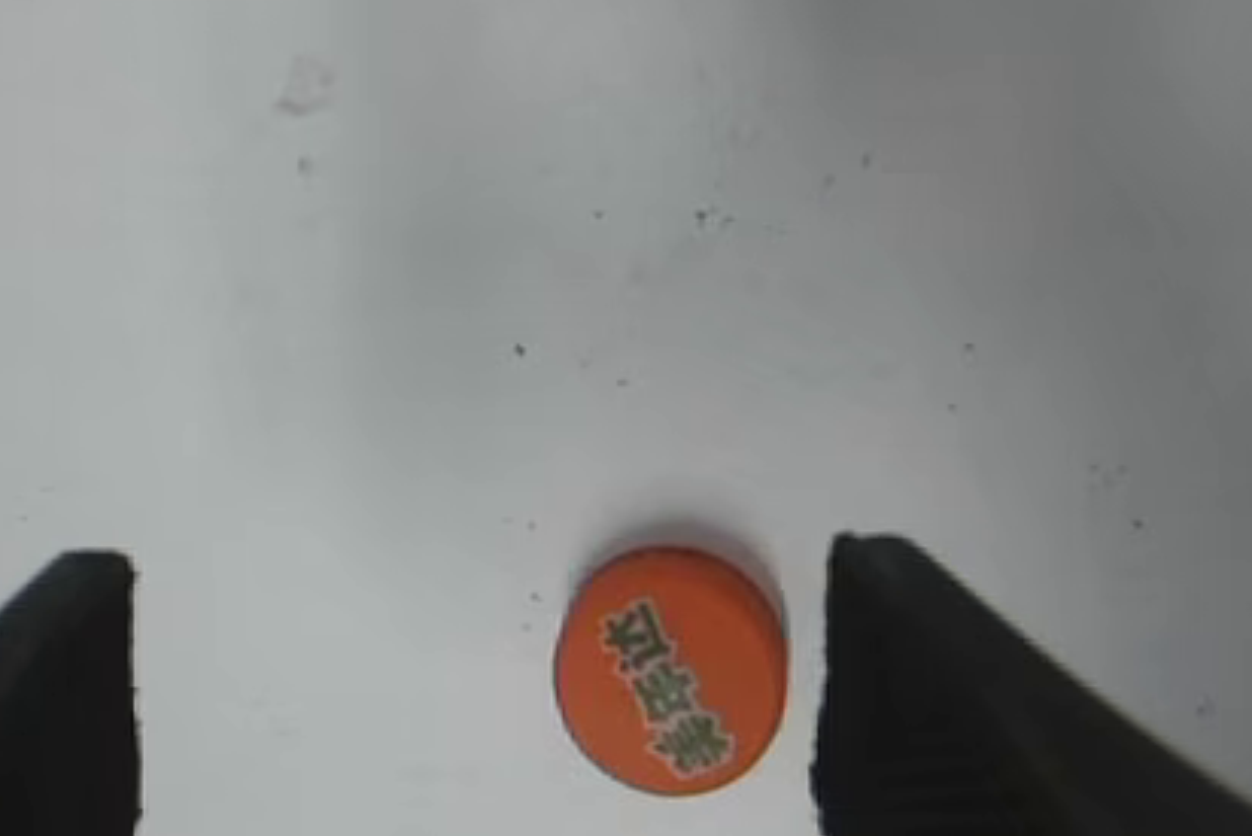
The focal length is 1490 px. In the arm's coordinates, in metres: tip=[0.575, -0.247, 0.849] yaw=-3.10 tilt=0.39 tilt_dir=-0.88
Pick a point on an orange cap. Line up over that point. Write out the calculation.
Orange cap: at (676, 646)
Going straight down, the gripper lands at: (594, 489)
Offset right in the image ≈ 0.011 m
Offset up in the image ≈ -0.014 m
Image right, in the arm's axes = (cos(yaw), sin(yaw)) = (cos(-3.10), sin(-3.10)) = (-0.999, -0.042)
Image up, in the arm's axes = (-sin(yaw), cos(yaw)) = (0.042, -0.999)
Move = offset right × image right + offset up × image up = 0.011 × (-0.999, -0.042) + (-0.014) × (0.042, -0.999) = (-0.012, 0.014) m
Goal = tip + move = (0.575, -0.247) + (-0.012, 0.014) = (0.563, -0.233) m
Distance to move = √((-0.012)² + 0.014²) = 0.018 m
Already lined up (within 0.02 m)? 0.018 < 0.02, so yes
